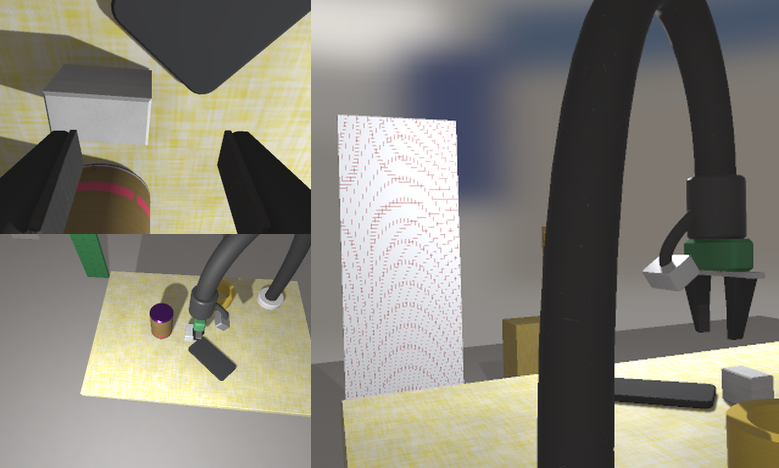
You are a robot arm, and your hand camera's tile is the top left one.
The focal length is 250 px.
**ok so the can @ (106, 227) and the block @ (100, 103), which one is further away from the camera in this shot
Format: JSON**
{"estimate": "can"}

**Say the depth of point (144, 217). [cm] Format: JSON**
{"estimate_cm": 16.7}

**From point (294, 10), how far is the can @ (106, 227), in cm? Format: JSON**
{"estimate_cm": 14.9}

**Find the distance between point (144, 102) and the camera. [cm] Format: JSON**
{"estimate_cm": 11.5}

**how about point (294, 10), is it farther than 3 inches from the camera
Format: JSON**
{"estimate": true}

